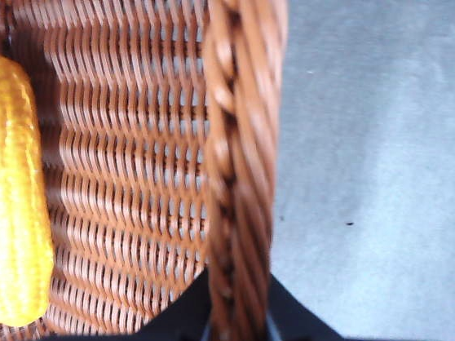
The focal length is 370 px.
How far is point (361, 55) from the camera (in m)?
0.267
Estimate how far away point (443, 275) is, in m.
0.298
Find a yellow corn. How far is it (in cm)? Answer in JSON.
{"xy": [5, 188], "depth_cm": 18.8}
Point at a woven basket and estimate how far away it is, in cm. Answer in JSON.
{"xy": [120, 163], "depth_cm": 18.6}
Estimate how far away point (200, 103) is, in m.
0.166
